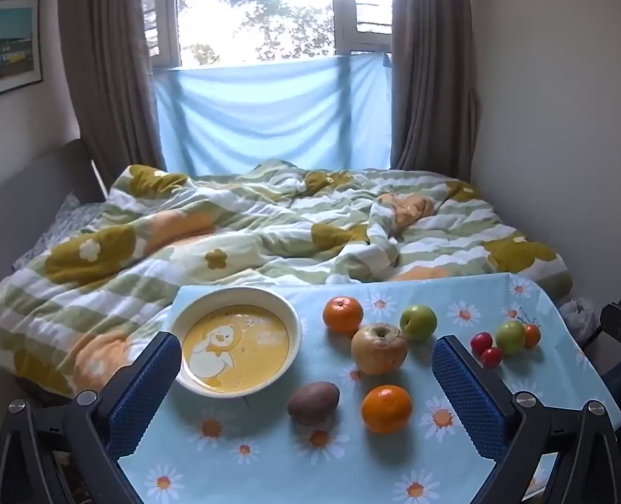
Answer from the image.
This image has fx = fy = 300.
camera depth of the empty bowl at (x=236, y=341): 0.41 metres
greater camera distance (the surface at (x=63, y=284), the surface at (x=363, y=76)): the surface at (x=363, y=76)
lens-to-surface at (x=112, y=106) distance: 1.12 metres
range the surface at (x=474, y=217) to the empty bowl at (x=236, y=341): 0.97 metres
the surface at (x=386, y=370) camera depth: 0.34 metres
depth of the surface at (x=197, y=97): 1.38 metres
